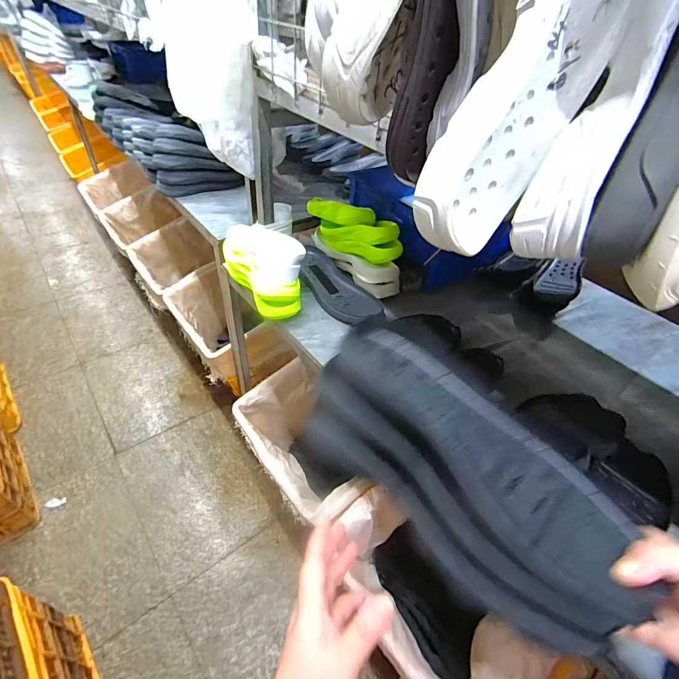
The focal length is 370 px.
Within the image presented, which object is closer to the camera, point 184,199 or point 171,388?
point 184,199

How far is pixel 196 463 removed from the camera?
151.4 centimetres

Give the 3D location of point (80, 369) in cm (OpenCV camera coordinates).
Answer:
(-131.9, 15.3, 186.4)

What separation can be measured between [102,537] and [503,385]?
1.45 meters

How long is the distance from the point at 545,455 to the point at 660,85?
10.77 inches

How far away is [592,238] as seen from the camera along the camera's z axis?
275mm

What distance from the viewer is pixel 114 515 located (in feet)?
4.44

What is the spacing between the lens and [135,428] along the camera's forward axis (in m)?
1.62

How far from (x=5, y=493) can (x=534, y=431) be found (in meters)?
1.55

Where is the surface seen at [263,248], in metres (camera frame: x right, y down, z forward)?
(-0.162, -0.193, 0.783)

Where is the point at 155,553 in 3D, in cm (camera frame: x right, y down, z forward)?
(-64.0, 74.8, 126.7)

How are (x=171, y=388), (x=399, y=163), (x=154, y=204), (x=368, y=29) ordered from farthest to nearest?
(x=154, y=204) > (x=171, y=388) > (x=399, y=163) > (x=368, y=29)

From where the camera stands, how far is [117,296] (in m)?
2.25

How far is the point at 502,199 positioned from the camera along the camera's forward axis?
304 millimetres

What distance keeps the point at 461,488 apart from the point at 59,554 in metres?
1.57

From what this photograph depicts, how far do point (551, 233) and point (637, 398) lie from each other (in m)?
0.62

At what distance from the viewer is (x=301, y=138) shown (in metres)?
1.55

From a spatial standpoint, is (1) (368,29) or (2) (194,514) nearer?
(1) (368,29)

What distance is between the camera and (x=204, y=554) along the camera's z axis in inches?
50.34

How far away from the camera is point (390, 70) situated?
361mm

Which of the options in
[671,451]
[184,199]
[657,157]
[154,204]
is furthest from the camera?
[154,204]

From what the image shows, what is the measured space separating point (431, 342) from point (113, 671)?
1309mm

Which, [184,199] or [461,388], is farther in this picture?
[184,199]
